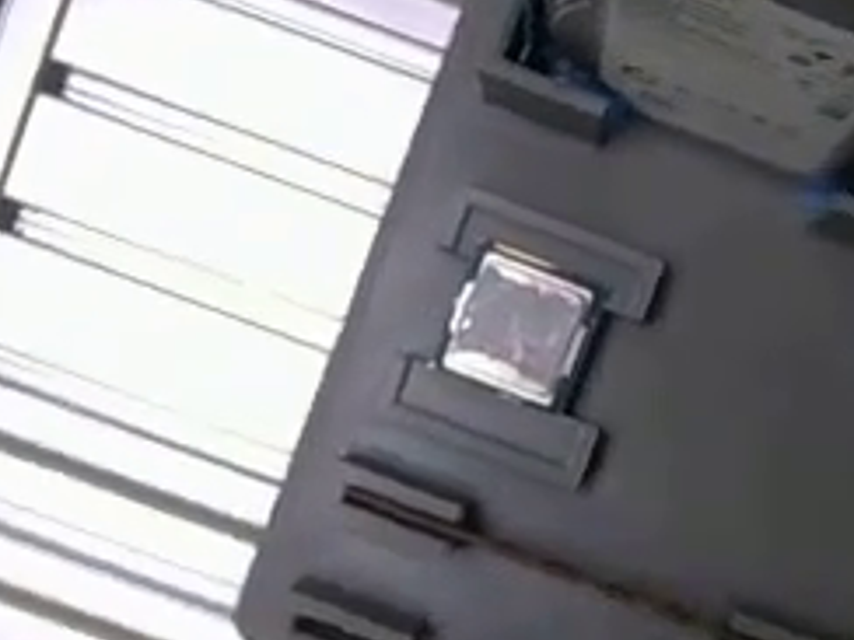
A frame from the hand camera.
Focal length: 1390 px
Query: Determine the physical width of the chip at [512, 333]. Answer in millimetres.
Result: 35 mm.
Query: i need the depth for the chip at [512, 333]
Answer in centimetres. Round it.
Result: 36 cm.
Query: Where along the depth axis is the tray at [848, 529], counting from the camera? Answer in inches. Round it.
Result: 15 in.
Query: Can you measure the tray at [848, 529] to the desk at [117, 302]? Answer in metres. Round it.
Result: 0.21 m.
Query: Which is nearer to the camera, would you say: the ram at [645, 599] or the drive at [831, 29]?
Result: The drive.
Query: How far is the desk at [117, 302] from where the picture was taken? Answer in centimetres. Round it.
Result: 38 cm.
